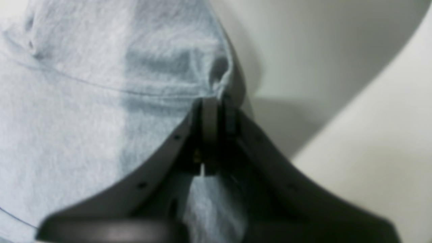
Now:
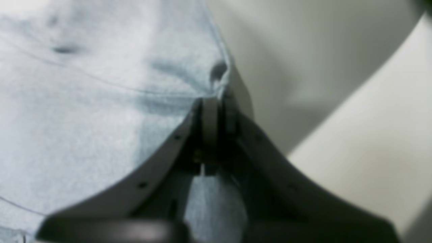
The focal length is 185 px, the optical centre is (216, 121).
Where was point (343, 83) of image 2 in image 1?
[373, 46]
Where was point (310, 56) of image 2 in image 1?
[324, 11]
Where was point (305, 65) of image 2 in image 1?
[317, 24]
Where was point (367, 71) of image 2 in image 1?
[410, 24]
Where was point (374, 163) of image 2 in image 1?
[419, 157]
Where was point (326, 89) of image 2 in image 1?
[349, 56]
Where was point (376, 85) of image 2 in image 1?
[423, 45]
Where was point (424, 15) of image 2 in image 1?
out of view
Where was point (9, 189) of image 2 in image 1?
out of view
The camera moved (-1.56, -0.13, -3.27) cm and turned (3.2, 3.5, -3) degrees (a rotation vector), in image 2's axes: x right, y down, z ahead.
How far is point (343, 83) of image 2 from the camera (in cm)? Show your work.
In image 1: (373, 46)
Lens distortion: small
With the camera's turn undone = (373, 46) rotated by (-3.2, -3.5, 3) degrees = (355, 68)
Disparity in y = 68 - 83 = -15 px
Pixels from centre = 68 - 121 = -53 px
Depth = (focal length * move down - pixels from centre * move ahead) / disparity = (185 * (-0.13) - (-53) * (-3.27)) / (-15) = (-24.05 - 173.31) / (-15) = -197.36 / (-15) = 13.2 cm
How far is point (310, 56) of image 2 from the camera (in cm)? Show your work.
In image 1: (324, 11)
Lens distortion: small
With the camera's turn undone = (324, 11) rotated by (-3.2, -3.5, 3) degrees = (311, 33)
Disparity in y = 33 - 56 = -23 px
Pixels from centre = 33 - 121 = -88 px
Depth = (focal length * move down - pixels from centre * move ahead) / disparity = (185 * (-0.13) - (-88) * (-3.27)) / (-23) = (-24.05 - 287.76) / (-23) = -311.81 / (-23) = 13.6 cm
